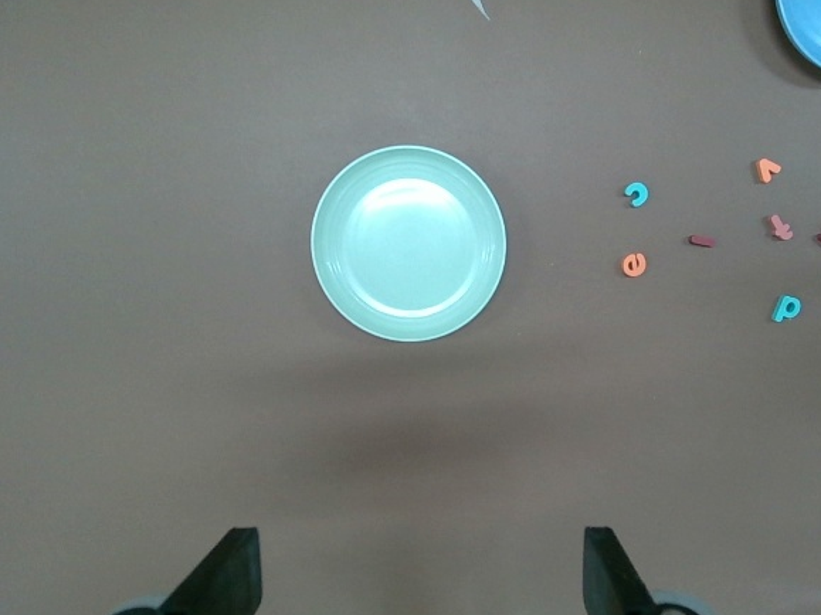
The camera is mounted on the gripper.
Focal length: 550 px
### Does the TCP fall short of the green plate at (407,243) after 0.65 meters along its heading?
No.

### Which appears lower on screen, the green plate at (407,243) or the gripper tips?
The gripper tips.

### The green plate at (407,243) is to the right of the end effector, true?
No.

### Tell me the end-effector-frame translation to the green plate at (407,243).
0.044 meters left / 0.118 meters up / 0.427 meters forward.

